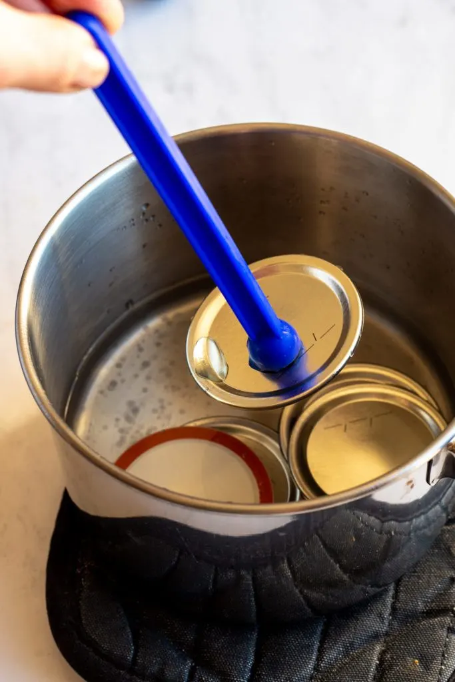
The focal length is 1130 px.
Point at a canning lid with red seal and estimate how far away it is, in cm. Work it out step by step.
Position in the image: (200, 465)
Opposite edges: (123, 452), (271, 482)
Span in the image = √((271 − 123)² + (482 − 452)²) = 151 px
True span ≈ 6.2 cm
Depth = focal length × true span / span in the image = 1130 × 6.2 / 151 = 46.4 cm
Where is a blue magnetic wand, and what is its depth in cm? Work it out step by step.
Position in the image: (190, 208)
Opposite edges: (76, 11), (286, 366)
Span in the image = √((286 − 76)² + (366 − 11)²) = 412 px
True span ≈ 14.0 cm
Depth = focal length × true span / span in the image = 1130 × 14.0 / 412 = 38.4 cm
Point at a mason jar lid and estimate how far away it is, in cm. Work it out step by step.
Position in the image: (292, 304)
Opposite edges: (197, 381), (356, 289)
Span in the image = √((356 − 197)² + (381 − 289)²) = 184 px
True span ≈ 7.3 cm
Depth = focal length × true span / span in the image = 1130 × 7.3 / 184 = 44.8 cm
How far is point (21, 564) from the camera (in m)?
0.43
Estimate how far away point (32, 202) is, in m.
0.52
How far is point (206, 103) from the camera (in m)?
0.55
